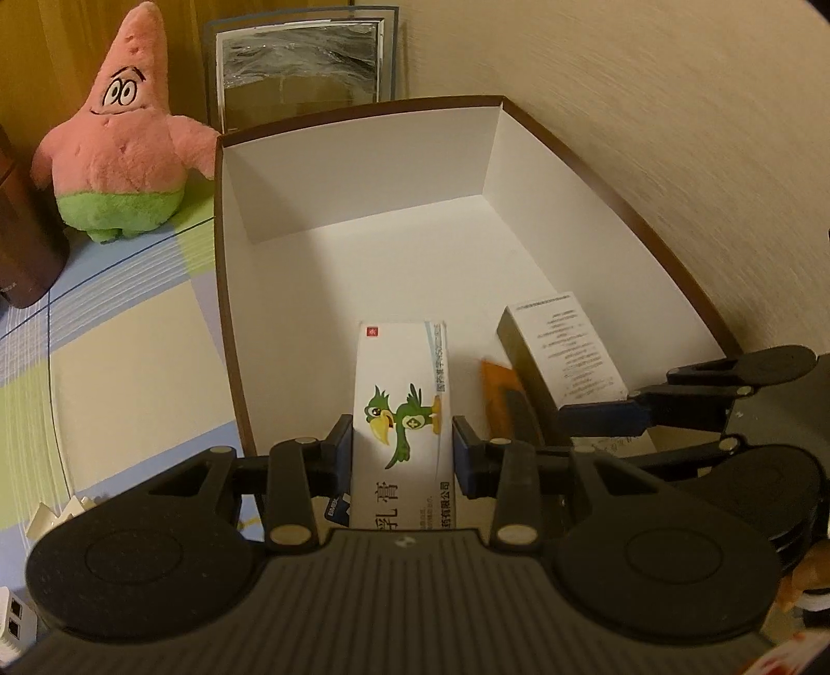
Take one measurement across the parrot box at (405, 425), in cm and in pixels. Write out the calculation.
True size ≈ 3.7 cm
Edges: (352, 423), (451, 427)
Size in pixels = √((451 - 352)² + (427 - 423)²) = 99 px
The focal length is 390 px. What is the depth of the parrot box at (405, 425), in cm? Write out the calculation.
Distance from the camera = focal length × true size / size in pixels = 390 × 3.7 / 99 = 14.6 cm
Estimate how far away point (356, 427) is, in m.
0.14
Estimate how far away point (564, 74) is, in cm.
23.5
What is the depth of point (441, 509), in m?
0.13
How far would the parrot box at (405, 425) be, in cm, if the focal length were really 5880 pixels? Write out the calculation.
Distance from the camera = focal length × true size / size in pixels = 5880 × 3.7 / 99 = 219.8 cm
